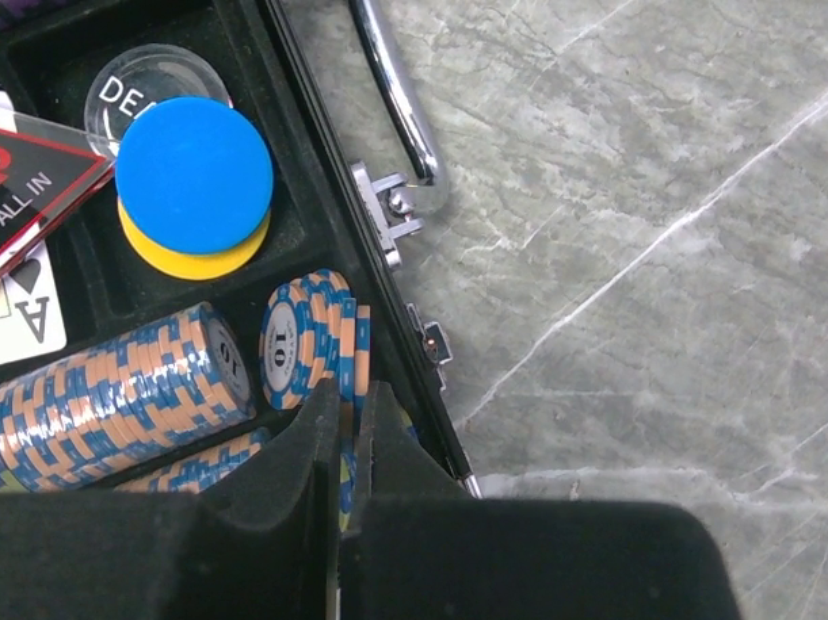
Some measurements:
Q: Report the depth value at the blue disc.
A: 18.7 cm.
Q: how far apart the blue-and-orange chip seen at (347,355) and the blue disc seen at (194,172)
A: 9.1 cm.
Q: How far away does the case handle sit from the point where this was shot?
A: 20.3 cm.
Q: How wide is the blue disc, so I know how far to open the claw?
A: 4.9 cm.
